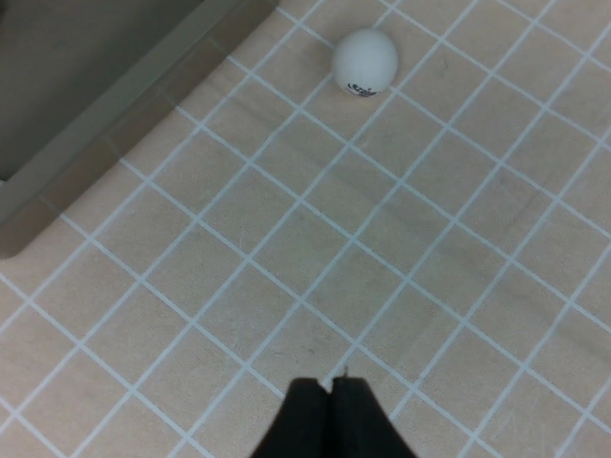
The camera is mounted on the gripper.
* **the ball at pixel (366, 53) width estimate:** 37 millimetres
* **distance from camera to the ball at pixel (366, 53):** 386 millimetres
